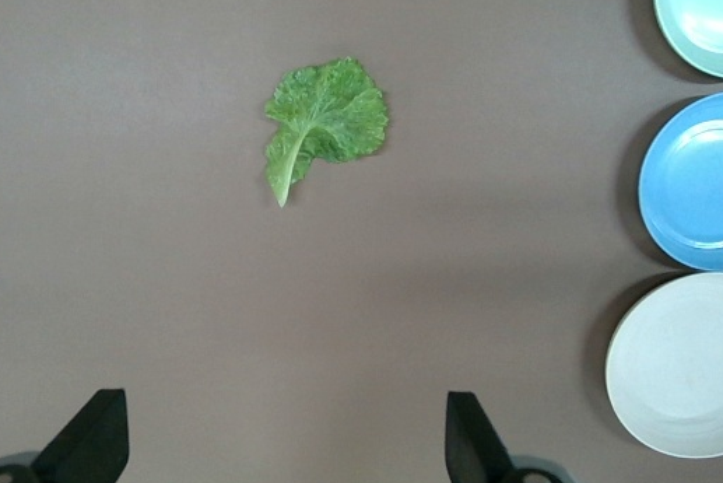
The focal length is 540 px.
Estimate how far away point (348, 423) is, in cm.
65.8
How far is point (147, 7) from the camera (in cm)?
58.6
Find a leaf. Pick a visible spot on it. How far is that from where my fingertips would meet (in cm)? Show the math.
Where the fingertips would meet: at (286, 422), depth ~ 16.4 cm
Leaf: at (330, 109), depth ~ 58.7 cm
Forward = object depth - fingertip depth = 58.7 - 16.4 = 42.3 cm
Right of the fingertips ~ 2.1 cm
Down from the fingertips ~ -17.8 cm
Straight-line distance = sqrt(forward**2 + right**2 + down**2) = sqrt(42.3**2 + 2.1**2 + (-17.8)**2) = 45.9 cm
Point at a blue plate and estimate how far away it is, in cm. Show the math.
Location: (702, 165)
Edges: (701, 100), (701, 269)
Size in pixels = 269 - 100 = 169 px
Physical size ~ 18.7 cm
Distance from the camera = focal length * physical size / size in pixels = 540 * 18.7 / 169 = 59.8 cm
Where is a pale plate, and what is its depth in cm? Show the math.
Location: (684, 366)
Edges: (684, 277), (684, 457)
Size in pixels = 457 - 277 = 180 px
Physical size ~ 21.6 cm
Distance from the camera = focal length * physical size / size in pixels = 540 * 21.6 / 180 = 64.8 cm
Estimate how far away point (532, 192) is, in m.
0.612
